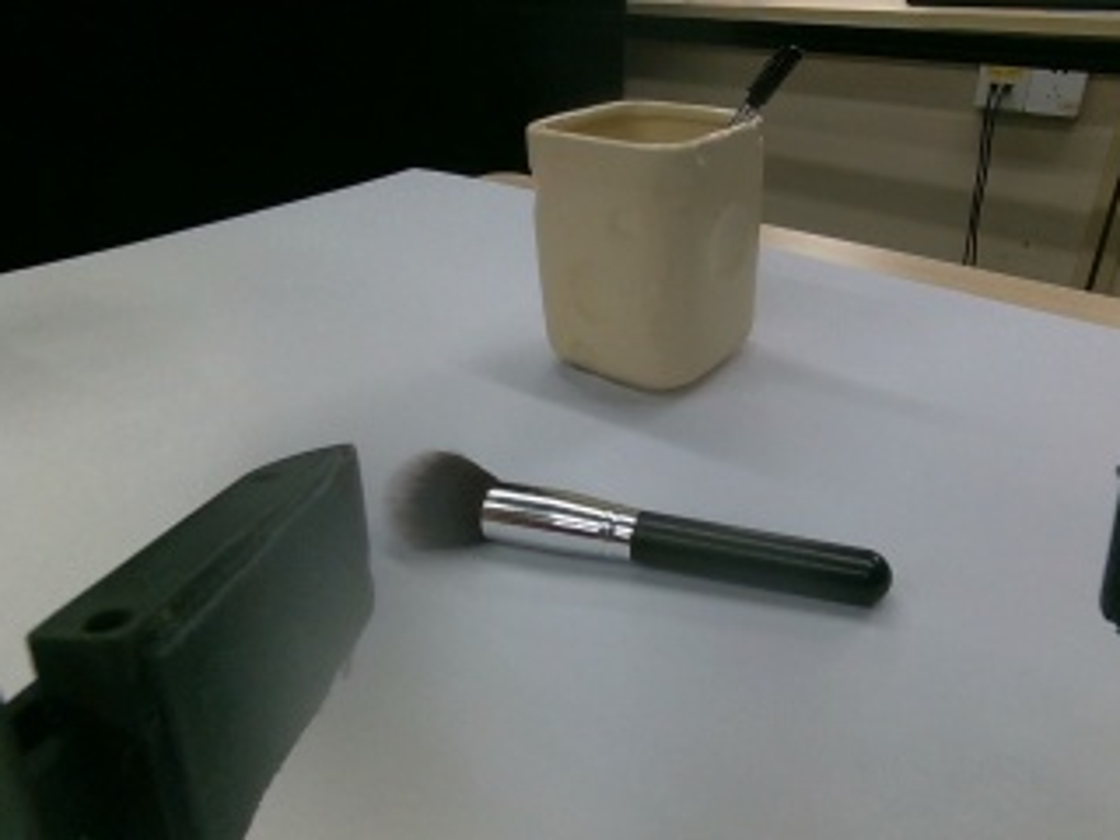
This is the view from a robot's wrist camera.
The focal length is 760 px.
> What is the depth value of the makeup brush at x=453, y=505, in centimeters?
25.6
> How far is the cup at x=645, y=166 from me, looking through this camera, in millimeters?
285
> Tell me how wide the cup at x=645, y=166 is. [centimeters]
9.8
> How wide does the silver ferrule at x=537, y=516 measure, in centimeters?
1.8
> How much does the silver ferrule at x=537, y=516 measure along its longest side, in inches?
1.9
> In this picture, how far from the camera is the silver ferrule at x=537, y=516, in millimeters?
249
